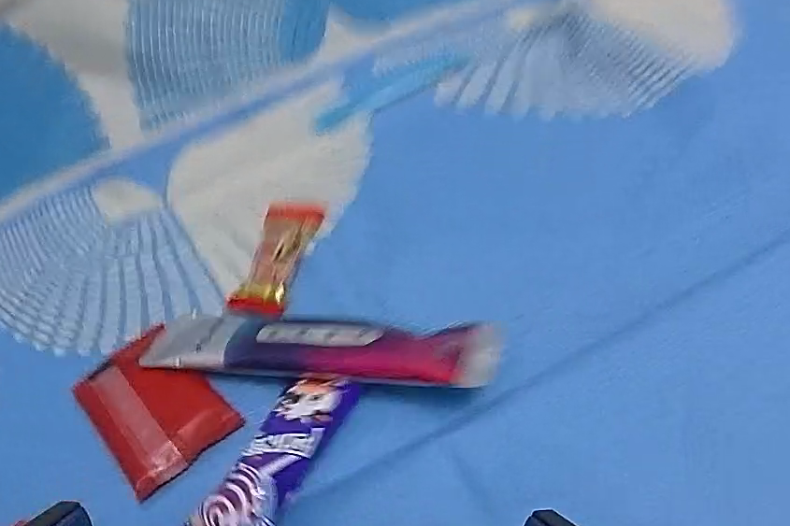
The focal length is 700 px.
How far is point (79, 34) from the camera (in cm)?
38.7
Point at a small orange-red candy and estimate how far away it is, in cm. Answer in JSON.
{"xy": [279, 257], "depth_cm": 34.3}
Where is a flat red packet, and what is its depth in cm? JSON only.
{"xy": [159, 419], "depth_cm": 30.0}
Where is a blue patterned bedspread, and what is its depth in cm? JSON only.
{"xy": [734, 303], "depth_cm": 24.8}
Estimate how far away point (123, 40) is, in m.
0.398
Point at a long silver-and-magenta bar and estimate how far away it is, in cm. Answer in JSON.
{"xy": [323, 351], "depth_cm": 28.7}
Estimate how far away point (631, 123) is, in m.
0.329
